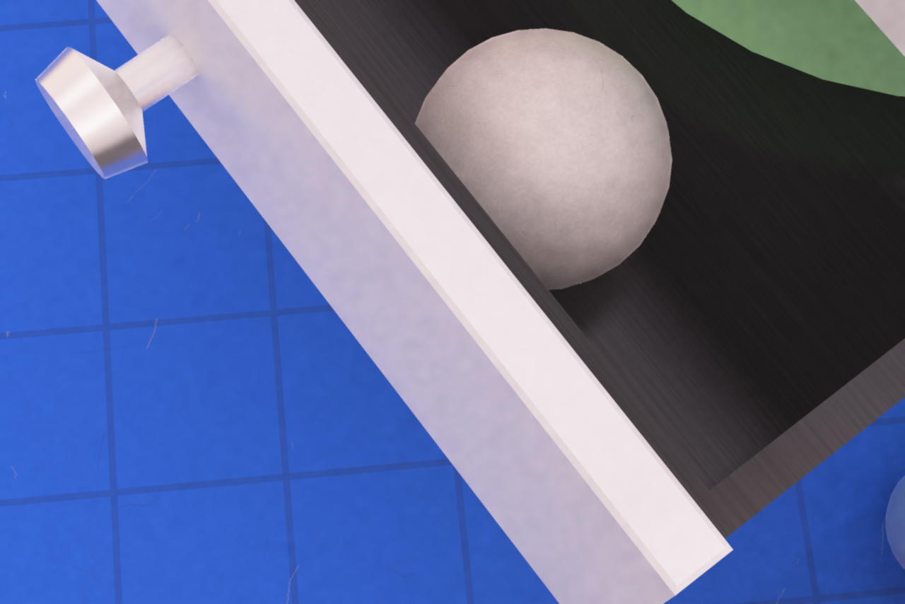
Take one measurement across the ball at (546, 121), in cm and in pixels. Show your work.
Actual size ≈ 5.4 cm
Opposite edges: (483, 42), (642, 241)
Size in pixels = √((642 - 483)² + (241 - 42)²) = 255 px
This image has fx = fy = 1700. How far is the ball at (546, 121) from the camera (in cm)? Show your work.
Distance from the camera = focal length × actual size / size in pixels = 1700 × 5.4 / 255 = 36.0 cm
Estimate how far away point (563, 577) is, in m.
0.347
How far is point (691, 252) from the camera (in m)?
0.396
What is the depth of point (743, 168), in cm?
40.2
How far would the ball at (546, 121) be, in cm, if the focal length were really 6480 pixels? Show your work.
Distance from the camera = focal length × actual size / size in pixels = 6480 × 5.4 / 255 = 137.2 cm
